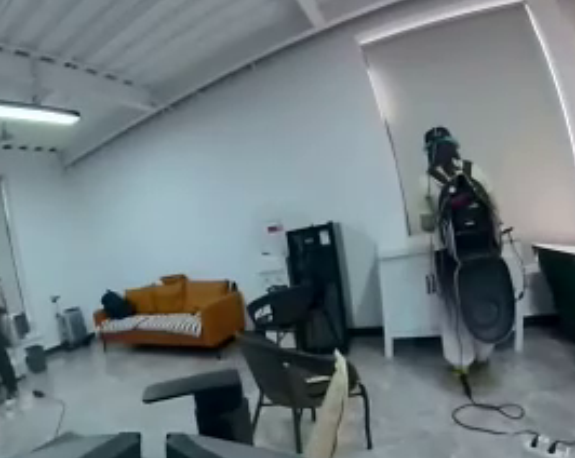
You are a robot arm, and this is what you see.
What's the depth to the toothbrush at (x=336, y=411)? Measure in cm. Roughly 24.9cm from the viewpoint.
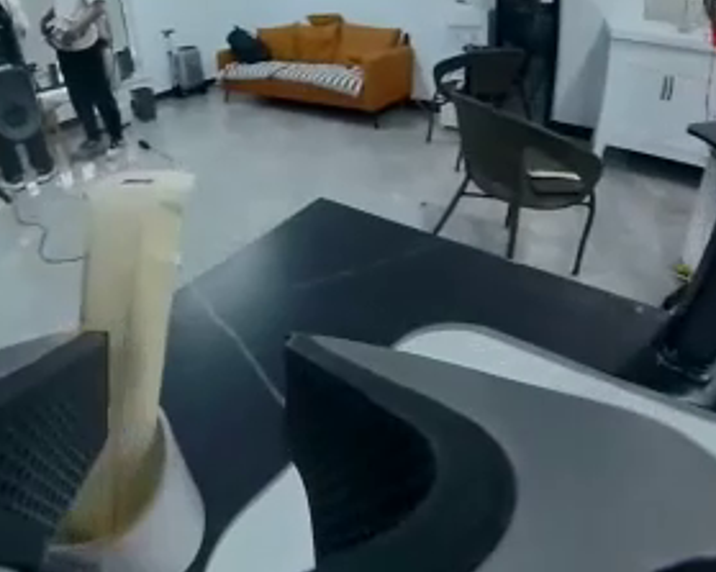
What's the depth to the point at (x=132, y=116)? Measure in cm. Roughly 283.4cm from the viewpoint.
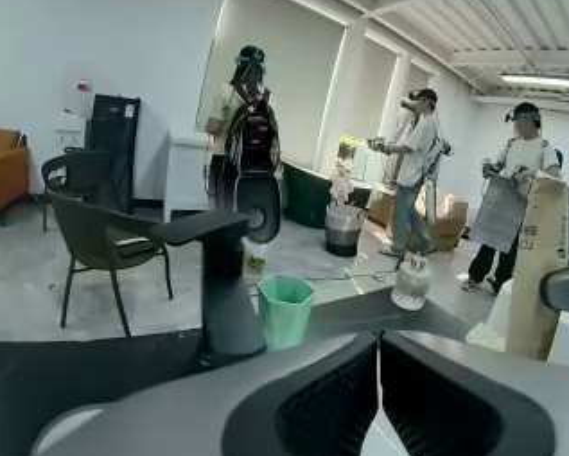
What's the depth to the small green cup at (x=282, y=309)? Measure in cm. Roughly 31.4cm from the viewpoint.
